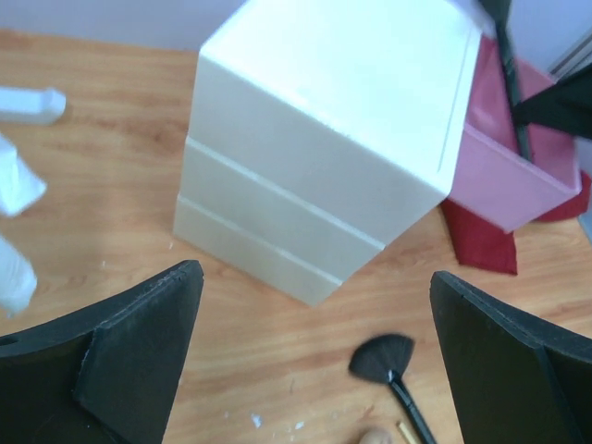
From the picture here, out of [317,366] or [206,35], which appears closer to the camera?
[317,366]

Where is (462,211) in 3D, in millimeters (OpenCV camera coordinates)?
(232, -15, 546)

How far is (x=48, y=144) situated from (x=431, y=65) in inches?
15.31

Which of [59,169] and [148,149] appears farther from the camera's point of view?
[148,149]

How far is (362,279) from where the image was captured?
1.555 ft

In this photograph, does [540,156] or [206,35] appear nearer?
[540,156]

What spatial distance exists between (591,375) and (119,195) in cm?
44.0

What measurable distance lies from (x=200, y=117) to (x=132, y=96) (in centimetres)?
27.5

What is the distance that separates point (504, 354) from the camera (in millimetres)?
88

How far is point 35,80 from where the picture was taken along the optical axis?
0.463 meters

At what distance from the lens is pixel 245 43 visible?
0.243m

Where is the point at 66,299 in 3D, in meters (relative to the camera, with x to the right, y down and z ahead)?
(-0.206, 0.070, 0.366)

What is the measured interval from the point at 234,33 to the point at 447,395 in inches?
16.49

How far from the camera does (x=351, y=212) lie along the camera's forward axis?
287mm

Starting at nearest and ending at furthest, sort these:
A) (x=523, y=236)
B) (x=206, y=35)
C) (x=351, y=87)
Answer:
1. (x=351, y=87)
2. (x=206, y=35)
3. (x=523, y=236)

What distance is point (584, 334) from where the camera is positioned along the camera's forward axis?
0.548 metres

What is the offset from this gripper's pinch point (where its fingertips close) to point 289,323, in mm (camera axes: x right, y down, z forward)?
(-14, 86, 271)

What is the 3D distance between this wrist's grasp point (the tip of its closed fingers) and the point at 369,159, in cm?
11.7

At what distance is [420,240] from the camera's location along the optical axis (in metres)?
0.532

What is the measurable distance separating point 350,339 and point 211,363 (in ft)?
0.490

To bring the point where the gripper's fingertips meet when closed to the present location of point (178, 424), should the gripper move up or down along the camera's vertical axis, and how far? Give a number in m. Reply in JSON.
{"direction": "down", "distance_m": 0.154}

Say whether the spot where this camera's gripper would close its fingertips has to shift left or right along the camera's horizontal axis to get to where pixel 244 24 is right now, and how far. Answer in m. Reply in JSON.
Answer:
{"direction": "left", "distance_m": 0.039}

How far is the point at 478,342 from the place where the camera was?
0.103 meters

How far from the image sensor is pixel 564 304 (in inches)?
22.19

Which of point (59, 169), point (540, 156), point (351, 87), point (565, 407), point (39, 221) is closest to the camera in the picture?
point (565, 407)

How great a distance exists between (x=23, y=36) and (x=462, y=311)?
578 millimetres

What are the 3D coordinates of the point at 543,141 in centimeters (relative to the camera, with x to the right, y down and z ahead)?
(23.3, -7.6, 36.2)
